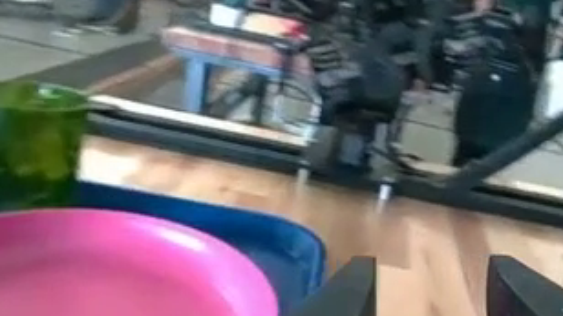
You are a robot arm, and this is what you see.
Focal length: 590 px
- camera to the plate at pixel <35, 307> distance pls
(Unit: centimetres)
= 42.4
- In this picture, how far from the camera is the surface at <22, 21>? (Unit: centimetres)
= 491.9
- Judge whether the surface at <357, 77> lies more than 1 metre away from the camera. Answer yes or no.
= no
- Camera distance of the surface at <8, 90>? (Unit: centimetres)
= 53.8
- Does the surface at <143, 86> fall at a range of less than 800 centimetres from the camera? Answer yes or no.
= yes
